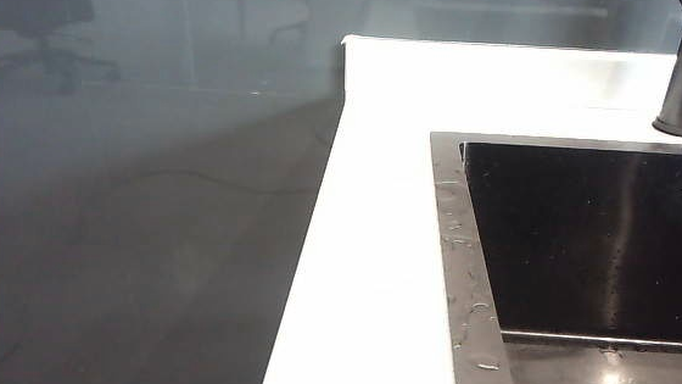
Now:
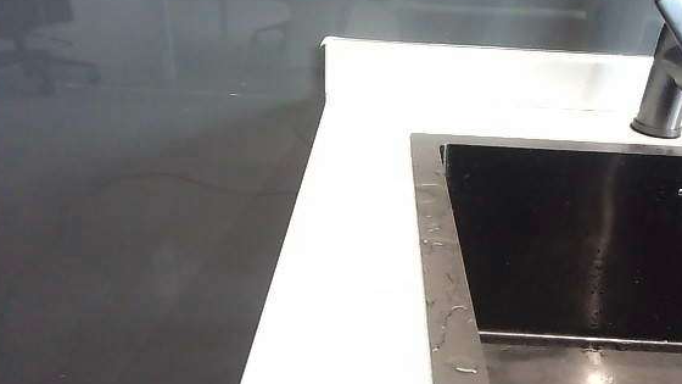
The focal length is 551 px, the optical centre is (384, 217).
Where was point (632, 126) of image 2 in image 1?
[654, 125]
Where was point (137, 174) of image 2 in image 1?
[157, 172]
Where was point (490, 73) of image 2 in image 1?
[508, 72]
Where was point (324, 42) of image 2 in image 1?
[344, 40]
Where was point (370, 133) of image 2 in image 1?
[389, 131]
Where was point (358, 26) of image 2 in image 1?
[377, 24]
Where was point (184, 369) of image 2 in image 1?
[201, 366]
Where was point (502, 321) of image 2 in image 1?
[520, 320]
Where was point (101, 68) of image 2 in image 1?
[123, 67]
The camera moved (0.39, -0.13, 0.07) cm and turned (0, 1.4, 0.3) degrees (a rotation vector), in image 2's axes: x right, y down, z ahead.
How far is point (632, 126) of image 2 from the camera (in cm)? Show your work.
Match in image 1: (654, 125)
Lens distortion: small
Without the rotation = (654, 125) rotated by (0, -1.4, -0.3) degrees = (637, 125)
Parallax in x = 637 - 632 = 5 px, too small to triangulate
Depth by eye ≈ 55.9 cm
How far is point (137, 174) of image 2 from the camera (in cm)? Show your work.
Match in image 1: (157, 172)
Lens distortion: small
Without the rotation = (157, 172) rotated by (0, -1.4, -0.3) degrees = (141, 173)
Parallax in x = 141 - 137 = 4 px, too small to triangulate
Depth by eye ≈ 64.9 cm
